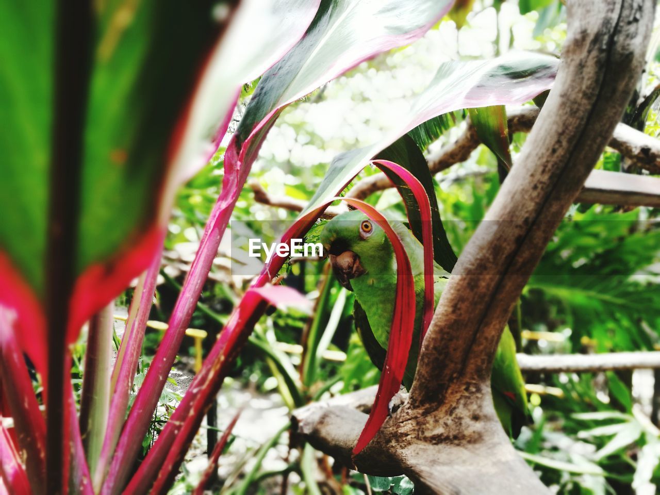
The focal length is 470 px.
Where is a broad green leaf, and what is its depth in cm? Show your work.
Location: (446, 100)
Edge pixels: (303, 211), (551, 56)
Apparent size = sqrt((551 - 303)^2 + (211 - 56)^2) = 292 px
Actual size: about 26.3 cm
Distance from the camera = focal length * actual size / apparent size = 470 * 26.3 / 292 = 42.3 cm
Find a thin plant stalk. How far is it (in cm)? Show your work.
Location: (96, 383)
Edge pixels: (89, 469), (103, 308)
Apparent size = sqrt((103 - 89)^2 + (469 - 308)^2) = 162 px
Actual size: about 12.4 cm
Distance from the camera = focal length * actual size / apparent size = 470 * 12.4 / 162 = 36.0 cm
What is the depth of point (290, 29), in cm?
48.9
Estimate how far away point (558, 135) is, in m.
0.32
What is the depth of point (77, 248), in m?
0.20
